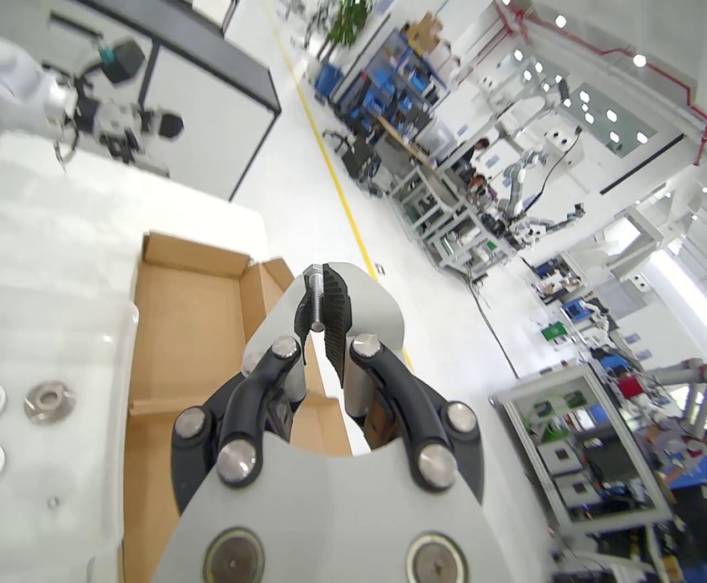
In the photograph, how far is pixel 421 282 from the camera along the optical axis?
10.294ft

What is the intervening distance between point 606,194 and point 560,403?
4.35 metres

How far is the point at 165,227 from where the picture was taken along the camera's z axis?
1.984 feet

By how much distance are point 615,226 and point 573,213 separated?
66.41 inches

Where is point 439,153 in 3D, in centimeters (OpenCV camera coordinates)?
(155.1, -202.7, 412.2)

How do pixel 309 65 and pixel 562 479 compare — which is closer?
pixel 562 479

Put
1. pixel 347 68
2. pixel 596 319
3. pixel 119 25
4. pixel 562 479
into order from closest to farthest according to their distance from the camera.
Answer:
pixel 119 25
pixel 562 479
pixel 347 68
pixel 596 319

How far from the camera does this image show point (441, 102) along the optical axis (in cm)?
495.3

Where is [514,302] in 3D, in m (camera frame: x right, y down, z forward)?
(3.446, 0.419, 5.139)

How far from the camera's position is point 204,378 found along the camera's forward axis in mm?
476

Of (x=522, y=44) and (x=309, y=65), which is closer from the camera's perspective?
(x=309, y=65)

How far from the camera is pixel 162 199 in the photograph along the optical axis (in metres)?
0.64

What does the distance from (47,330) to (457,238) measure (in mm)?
4281

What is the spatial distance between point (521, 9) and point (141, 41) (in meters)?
7.95

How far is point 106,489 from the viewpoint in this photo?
31.5 centimetres

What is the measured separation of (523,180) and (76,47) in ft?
12.64

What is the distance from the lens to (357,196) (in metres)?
3.38

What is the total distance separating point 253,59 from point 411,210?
3.83 metres

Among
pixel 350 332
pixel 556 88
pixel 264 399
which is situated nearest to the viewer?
pixel 264 399

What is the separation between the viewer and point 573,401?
2.23m

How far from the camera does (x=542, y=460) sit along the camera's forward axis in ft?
7.49

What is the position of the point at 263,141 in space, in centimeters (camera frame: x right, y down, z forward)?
(-28.1, -50.3, 94.9)

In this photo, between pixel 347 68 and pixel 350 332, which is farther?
pixel 347 68
